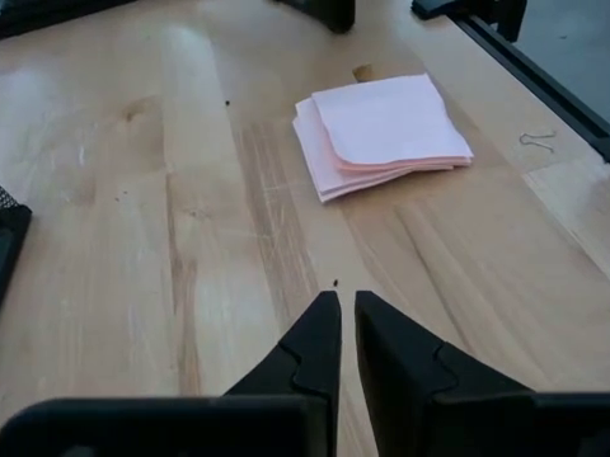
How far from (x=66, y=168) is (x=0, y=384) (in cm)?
14.9

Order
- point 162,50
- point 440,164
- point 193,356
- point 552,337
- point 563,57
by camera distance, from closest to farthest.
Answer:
point 552,337
point 193,356
point 440,164
point 162,50
point 563,57

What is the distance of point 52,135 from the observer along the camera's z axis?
308mm

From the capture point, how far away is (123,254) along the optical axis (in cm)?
22.4

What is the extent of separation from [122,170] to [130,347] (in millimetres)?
129

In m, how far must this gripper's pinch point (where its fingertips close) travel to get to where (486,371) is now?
0.049

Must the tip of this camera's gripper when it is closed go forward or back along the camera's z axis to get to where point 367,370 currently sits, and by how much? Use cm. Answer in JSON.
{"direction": "back", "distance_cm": 1.8}

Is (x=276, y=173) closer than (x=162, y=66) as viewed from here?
Yes

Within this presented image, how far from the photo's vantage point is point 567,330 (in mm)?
160

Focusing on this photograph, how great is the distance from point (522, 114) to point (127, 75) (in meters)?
0.303

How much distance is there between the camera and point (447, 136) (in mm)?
222

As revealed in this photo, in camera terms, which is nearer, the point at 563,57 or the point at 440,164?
the point at 440,164

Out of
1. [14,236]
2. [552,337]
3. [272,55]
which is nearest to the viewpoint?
[552,337]

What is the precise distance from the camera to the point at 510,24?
0.555m

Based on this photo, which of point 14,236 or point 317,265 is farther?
point 14,236

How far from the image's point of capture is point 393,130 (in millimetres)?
224

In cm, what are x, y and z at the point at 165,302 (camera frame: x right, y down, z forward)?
(-6.8, 3.6, 20.0)

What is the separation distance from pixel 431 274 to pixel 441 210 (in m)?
0.039

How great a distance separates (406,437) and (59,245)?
233mm

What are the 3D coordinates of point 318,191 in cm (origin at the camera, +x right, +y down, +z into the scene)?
(0.7, -2.0, 21.8)

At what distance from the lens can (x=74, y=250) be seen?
9.10 inches

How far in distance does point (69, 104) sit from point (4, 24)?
0.197 m

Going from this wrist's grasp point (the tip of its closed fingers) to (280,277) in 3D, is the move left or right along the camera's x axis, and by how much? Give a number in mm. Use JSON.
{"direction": "left", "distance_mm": 22}

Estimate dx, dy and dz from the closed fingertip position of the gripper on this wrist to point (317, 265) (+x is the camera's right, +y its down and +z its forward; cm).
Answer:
(-0.4, -0.2, 8.9)

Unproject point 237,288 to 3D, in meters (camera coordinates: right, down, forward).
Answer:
(-0.033, 0.029, 0.198)

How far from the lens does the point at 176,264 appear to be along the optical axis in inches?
8.39

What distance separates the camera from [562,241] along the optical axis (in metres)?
0.184
